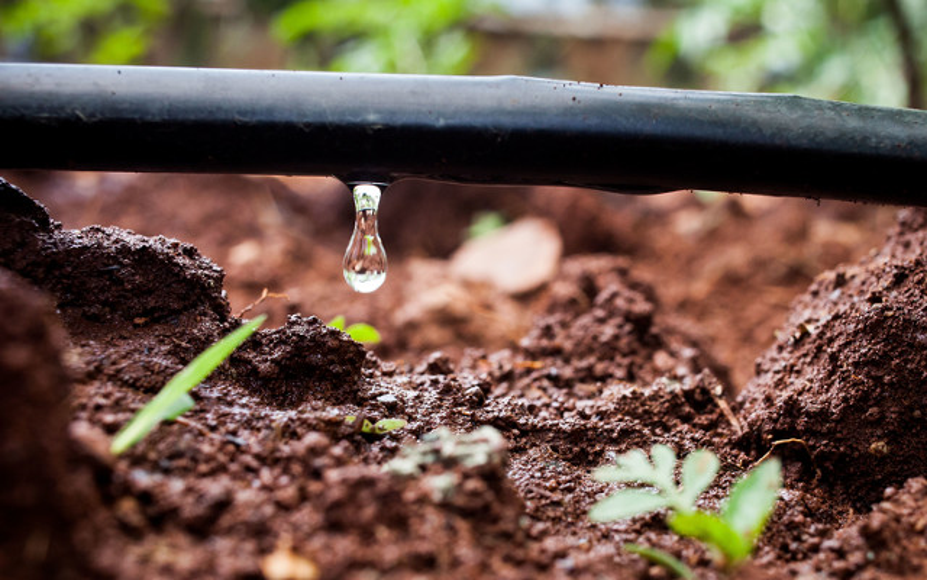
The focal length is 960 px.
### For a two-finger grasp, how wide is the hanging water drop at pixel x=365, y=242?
0.2 inches

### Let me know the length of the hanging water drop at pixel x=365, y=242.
0.7 inches

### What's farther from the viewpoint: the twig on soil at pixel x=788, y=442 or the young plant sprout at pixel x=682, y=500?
The twig on soil

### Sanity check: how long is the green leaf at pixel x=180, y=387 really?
1.0 inches

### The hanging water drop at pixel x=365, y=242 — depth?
6.2 inches

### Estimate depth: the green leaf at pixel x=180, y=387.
4.7 inches

